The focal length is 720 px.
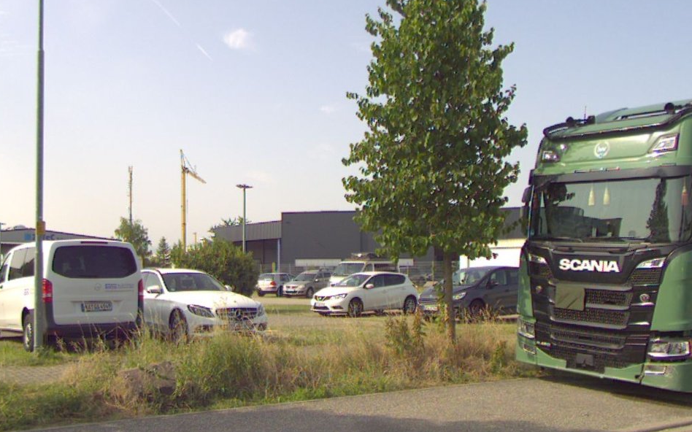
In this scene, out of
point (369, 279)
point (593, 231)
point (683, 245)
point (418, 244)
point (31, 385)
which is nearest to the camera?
point (31, 385)

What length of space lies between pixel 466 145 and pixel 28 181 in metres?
6.59

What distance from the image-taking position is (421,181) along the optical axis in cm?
1066

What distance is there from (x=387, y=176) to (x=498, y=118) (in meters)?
1.69

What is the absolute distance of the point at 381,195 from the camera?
35.5 feet

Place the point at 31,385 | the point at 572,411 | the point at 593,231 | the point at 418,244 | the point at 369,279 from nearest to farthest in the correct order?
the point at 31,385 < the point at 572,411 < the point at 593,231 < the point at 418,244 < the point at 369,279

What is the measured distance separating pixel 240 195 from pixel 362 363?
2010 cm

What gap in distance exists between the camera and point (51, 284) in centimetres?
1103

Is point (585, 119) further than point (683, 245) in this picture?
Yes

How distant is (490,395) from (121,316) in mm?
6207

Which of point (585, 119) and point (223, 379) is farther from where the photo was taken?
point (585, 119)

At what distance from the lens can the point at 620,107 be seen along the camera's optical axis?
11.2 metres

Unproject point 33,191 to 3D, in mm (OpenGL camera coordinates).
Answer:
(-4733, 377, -10354)

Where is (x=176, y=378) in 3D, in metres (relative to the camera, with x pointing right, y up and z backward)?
(-1.87, -1.72, -7.66)

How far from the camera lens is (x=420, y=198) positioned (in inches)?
432

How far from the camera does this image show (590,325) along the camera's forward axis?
9.95 m

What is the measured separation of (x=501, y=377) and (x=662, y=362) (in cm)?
192

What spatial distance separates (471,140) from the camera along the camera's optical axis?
1125 cm

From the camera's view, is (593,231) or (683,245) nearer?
(683,245)

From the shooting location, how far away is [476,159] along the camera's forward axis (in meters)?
11.0

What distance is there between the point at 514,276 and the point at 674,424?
126 inches

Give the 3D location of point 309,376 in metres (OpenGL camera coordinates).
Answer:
(-0.47, -1.96, -9.08)

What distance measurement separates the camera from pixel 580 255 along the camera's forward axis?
10.00m
